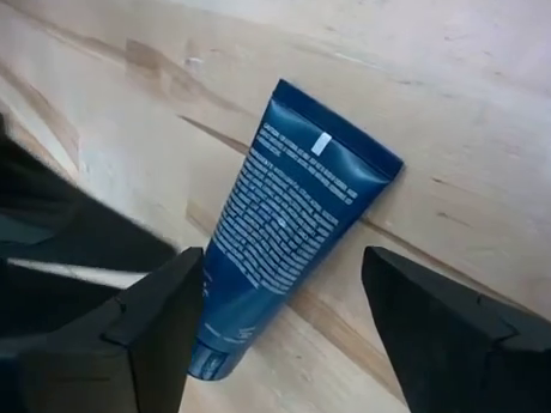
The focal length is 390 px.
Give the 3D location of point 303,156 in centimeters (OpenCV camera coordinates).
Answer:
(0.8, -1.4, 11.0)

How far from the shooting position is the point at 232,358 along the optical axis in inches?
5.39

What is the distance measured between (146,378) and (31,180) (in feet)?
0.31

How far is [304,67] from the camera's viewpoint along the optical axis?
111 millimetres

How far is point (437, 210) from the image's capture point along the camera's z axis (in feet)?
0.30

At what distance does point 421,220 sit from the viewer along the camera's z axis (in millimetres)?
96

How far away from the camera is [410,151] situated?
0.311 ft

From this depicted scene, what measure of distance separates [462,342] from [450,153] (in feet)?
0.14

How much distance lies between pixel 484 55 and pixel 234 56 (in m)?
0.08

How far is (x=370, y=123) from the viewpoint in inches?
3.96

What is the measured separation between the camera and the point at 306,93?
113 mm

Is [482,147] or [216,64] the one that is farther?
[216,64]

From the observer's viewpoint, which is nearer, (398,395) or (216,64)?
(398,395)

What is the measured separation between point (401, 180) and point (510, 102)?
0.093 ft

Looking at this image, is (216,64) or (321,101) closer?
(321,101)

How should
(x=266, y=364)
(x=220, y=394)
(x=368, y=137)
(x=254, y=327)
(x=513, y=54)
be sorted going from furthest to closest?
(x=220, y=394), (x=266, y=364), (x=254, y=327), (x=368, y=137), (x=513, y=54)

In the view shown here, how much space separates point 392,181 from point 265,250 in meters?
0.04

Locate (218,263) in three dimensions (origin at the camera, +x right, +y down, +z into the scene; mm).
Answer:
(-19, 19, 128)

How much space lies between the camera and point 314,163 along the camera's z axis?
0.11m

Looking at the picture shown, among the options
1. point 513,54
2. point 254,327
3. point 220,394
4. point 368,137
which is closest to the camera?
point 513,54

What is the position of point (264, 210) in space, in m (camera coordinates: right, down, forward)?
(-0.004, 0.001, 0.118)

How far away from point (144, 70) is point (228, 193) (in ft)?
0.25

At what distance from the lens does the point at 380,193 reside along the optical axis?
0.10 meters
